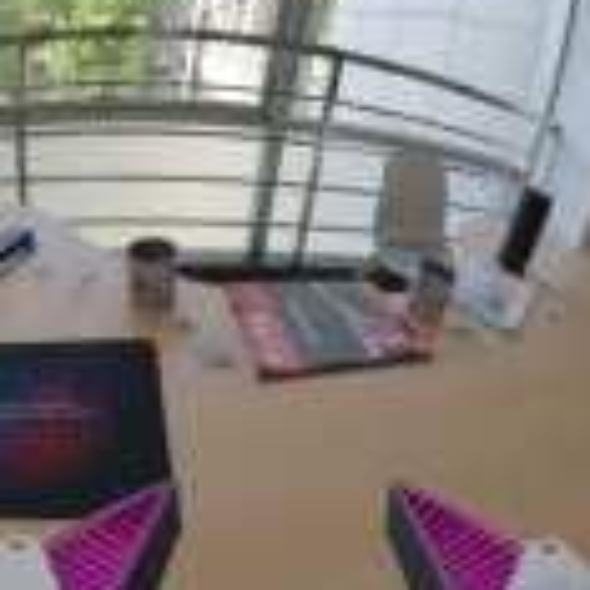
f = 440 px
camera to point <173, 385> longer than camera to the dark cup at <153, 274>?
A: No
B: Yes
A
How far does the round wooden table at <274, 471> lie from the point of view of this shot?
A: 9 inches
B: 54 inches
C: 16 inches
D: 30 inches
C
Guess how far the dark mouse mat at <42, 416> is from the lens.
A: 16 inches
B: 24 inches
A
Say which is more distant from the camera: the small box at <496, 289> or the colourful keyboard at <330, 325>.
A: the colourful keyboard
B: the small box
B
